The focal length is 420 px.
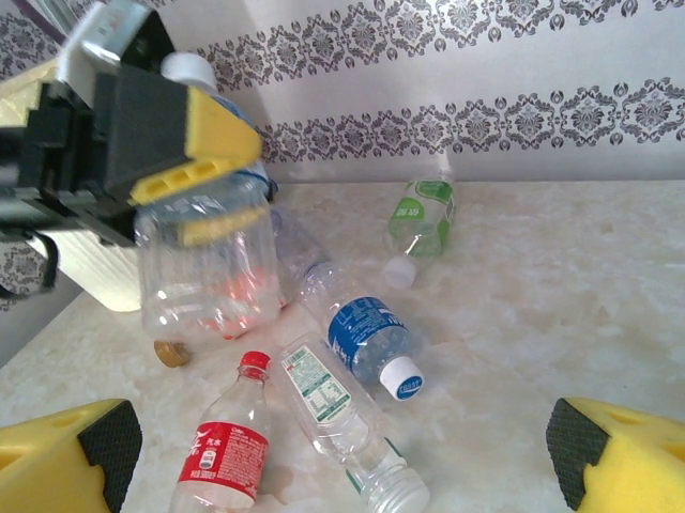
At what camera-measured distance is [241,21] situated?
56.2 centimetres

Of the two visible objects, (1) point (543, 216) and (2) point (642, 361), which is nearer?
(2) point (642, 361)

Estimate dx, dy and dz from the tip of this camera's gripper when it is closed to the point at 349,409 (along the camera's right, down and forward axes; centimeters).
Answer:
(0.4, 7.6, 22.0)

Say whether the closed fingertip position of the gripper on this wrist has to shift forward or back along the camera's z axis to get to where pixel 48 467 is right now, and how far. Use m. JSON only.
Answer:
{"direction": "back", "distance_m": 0.026}

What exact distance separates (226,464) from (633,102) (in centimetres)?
51.5

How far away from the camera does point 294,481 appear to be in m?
0.345

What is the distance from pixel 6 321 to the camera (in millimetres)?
660

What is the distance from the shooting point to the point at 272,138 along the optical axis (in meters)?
0.690

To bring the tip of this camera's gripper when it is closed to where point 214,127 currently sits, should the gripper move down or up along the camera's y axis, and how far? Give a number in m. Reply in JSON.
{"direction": "up", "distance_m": 0.095}

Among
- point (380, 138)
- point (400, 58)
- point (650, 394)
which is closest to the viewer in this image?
point (650, 394)

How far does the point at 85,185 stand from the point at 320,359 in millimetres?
226

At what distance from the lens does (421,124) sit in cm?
55.6

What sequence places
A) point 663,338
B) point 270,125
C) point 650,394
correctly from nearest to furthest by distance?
point 650,394 → point 663,338 → point 270,125

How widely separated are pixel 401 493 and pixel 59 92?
0.975ft

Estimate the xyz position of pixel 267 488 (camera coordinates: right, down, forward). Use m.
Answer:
(-0.063, 0.190, 0.348)

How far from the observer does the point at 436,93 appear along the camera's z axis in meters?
0.517

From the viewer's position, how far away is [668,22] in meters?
0.377

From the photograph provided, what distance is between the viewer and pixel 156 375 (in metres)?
0.491

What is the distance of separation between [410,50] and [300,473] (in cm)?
46.4

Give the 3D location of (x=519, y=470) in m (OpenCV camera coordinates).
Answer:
(0.126, 0.150, 0.297)

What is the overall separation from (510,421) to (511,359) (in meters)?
0.056

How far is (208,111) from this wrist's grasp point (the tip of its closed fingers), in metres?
0.152

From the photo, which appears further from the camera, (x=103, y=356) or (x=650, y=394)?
(x=103, y=356)

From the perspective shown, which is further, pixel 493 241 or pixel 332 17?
pixel 332 17

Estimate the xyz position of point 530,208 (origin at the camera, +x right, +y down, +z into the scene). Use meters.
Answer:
(0.218, -0.061, 0.487)

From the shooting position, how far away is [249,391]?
37.8cm

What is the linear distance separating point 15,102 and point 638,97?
0.620 meters
